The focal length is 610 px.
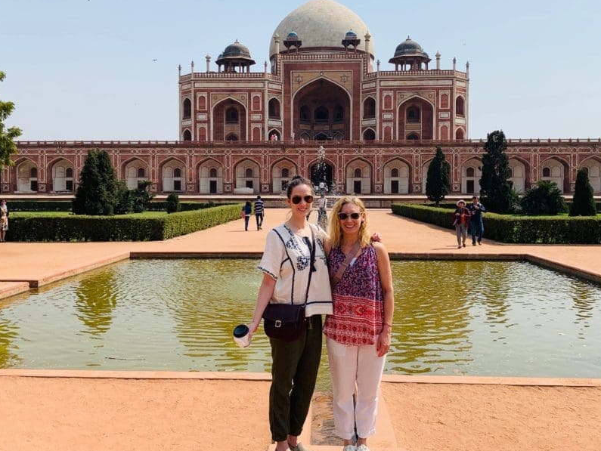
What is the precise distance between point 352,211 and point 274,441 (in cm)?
111

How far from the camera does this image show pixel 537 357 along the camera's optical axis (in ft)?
15.7

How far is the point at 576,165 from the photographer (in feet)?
122

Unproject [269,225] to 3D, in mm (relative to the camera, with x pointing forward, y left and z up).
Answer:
(18289, 926, 5)

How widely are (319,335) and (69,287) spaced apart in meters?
5.69

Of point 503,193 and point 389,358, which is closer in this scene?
point 389,358

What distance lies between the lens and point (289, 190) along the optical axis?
8.93ft

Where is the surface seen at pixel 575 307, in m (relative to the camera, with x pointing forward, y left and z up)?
(6.50, -2.90, -0.86)

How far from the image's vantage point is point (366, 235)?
269 cm

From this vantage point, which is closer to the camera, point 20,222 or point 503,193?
point 20,222

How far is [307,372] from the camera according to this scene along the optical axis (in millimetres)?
2748

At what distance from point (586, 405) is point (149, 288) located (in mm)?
5294

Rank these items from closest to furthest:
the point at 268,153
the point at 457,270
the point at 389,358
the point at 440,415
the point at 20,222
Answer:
1. the point at 440,415
2. the point at 389,358
3. the point at 457,270
4. the point at 20,222
5. the point at 268,153

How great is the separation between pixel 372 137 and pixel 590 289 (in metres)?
36.5

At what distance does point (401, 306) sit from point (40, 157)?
119 ft

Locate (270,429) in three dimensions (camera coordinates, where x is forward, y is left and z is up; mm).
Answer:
(3083, 150, -1013)

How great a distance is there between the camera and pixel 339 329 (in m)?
2.69

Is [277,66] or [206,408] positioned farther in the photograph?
[277,66]

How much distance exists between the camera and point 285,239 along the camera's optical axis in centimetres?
267

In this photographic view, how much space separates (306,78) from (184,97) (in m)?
9.00

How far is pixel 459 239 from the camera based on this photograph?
38.1 feet

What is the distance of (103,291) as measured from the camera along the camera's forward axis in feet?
24.2

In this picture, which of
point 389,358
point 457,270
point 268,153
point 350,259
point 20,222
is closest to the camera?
point 350,259
